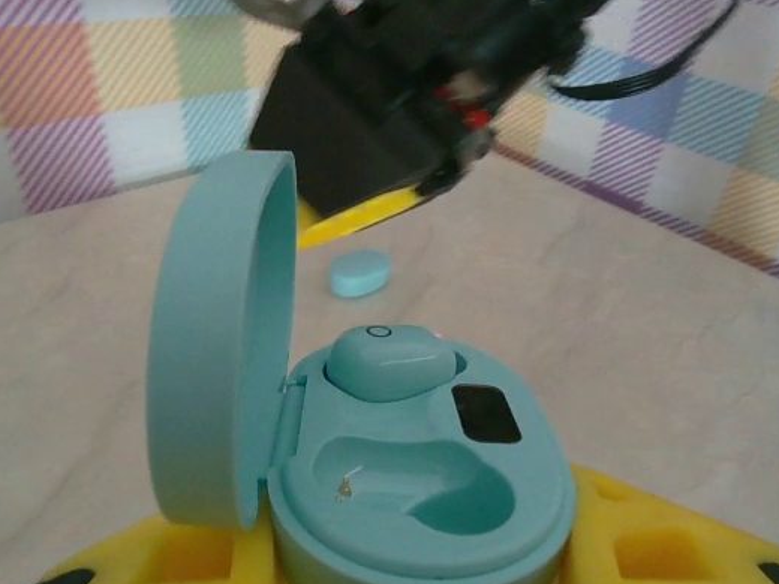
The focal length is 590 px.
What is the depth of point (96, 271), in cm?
50.5
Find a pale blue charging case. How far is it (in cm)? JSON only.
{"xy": [405, 457], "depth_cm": 7.8}
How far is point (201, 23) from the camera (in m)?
0.63
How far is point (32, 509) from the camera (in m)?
0.32
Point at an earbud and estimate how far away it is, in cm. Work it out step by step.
Location: (382, 364)
Edge pixels: (327, 363), (456, 363)
Span in pixels = 456 − 327 = 129 px
True span ≈ 2.0 cm
Distance from the camera = focal length × true span / span in pixels = 590 × 2.0 / 129 = 9.1 cm
